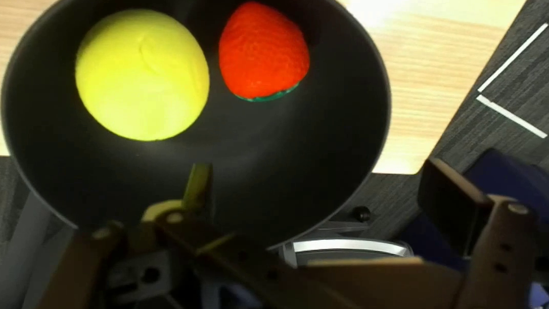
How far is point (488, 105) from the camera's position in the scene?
145.0 cm

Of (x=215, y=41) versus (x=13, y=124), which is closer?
(x=13, y=124)

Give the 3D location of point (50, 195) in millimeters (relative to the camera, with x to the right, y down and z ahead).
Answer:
(-105, 19, 172)

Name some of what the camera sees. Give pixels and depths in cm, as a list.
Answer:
- yellow ball (142,75): 14.4 cm
- strawberry (262,52): 17.0 cm

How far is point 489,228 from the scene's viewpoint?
0.323 feet

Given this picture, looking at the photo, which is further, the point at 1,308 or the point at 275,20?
the point at 1,308

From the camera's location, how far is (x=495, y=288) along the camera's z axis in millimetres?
76

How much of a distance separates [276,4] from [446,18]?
10.7 cm

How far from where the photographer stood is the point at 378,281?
3.44 inches

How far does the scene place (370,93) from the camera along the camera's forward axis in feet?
0.588

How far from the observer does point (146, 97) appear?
0.149 metres

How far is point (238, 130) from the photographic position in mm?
245

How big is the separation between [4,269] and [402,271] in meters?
1.037

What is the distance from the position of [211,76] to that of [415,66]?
0.419ft

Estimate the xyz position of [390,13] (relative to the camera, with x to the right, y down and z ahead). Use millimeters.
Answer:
(65, -79, 215)

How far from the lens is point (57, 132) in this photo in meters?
0.181

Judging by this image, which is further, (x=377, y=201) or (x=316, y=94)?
(x=377, y=201)

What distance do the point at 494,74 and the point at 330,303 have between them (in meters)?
1.529
